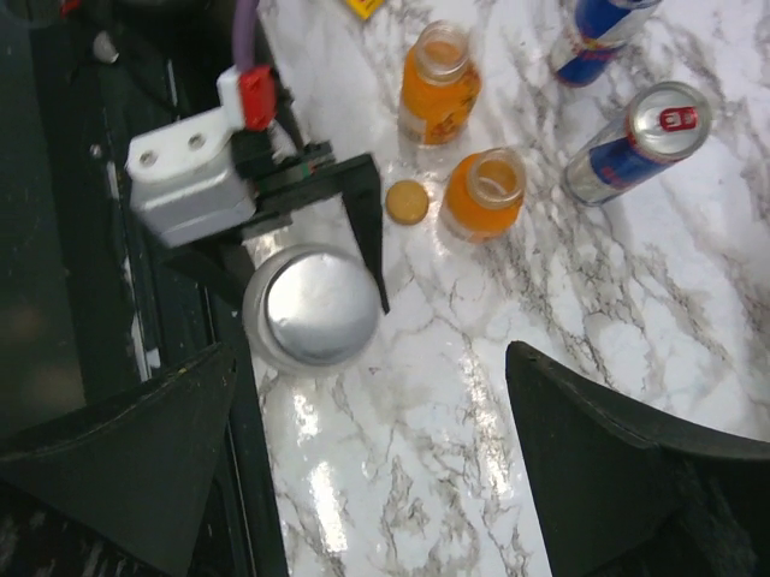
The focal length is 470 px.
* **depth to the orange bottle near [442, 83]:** 34.3 cm
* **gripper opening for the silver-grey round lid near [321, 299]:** 5.4 cm
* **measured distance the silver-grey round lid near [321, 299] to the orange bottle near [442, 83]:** 21.1 cm
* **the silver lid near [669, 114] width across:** 5.1 cm
